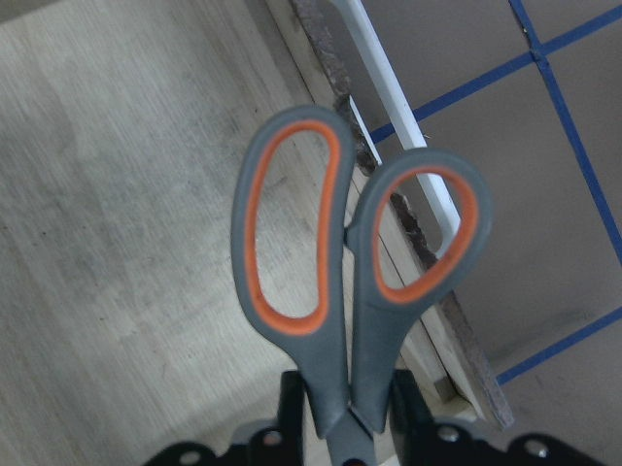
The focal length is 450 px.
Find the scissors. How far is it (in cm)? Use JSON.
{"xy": [348, 410], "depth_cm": 14.6}
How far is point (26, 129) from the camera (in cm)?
22.8
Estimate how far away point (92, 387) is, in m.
0.24
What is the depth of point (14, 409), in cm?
23.4
